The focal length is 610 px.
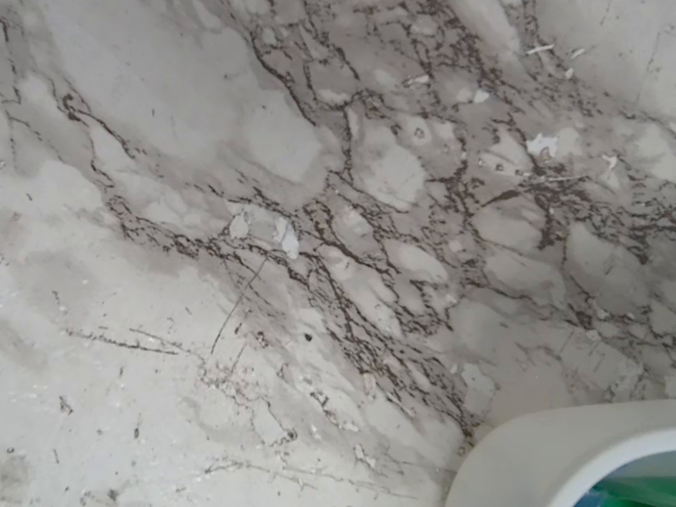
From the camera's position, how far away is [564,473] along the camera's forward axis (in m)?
0.18

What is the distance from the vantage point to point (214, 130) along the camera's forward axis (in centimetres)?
21.2

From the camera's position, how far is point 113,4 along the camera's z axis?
199mm

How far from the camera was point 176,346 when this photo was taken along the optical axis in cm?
21.0

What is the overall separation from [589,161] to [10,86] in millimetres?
219

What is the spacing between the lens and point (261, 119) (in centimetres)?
21.7

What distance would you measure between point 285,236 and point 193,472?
0.08 meters

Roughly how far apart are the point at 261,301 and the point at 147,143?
0.218 ft

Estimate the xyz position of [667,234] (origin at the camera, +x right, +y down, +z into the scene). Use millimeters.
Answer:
(126, -9, 269)

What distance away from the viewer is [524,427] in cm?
23.0

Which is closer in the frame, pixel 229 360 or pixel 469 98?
pixel 229 360

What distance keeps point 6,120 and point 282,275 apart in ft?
0.36

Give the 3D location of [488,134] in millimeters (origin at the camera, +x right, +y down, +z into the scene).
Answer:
(55, -43, 244)

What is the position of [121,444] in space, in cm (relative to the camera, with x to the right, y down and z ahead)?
(-7.6, 6.2, 20.6)

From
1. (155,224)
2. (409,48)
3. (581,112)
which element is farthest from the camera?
(581,112)

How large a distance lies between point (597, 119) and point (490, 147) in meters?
0.05

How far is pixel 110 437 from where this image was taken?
20.5 centimetres

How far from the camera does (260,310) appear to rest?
219mm

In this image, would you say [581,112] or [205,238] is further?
[581,112]

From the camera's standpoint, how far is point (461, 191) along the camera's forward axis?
24.2 cm

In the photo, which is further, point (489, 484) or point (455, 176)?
point (455, 176)

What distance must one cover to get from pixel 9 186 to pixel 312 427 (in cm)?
13.3

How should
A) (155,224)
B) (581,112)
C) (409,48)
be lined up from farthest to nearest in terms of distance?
(581,112) > (409,48) > (155,224)
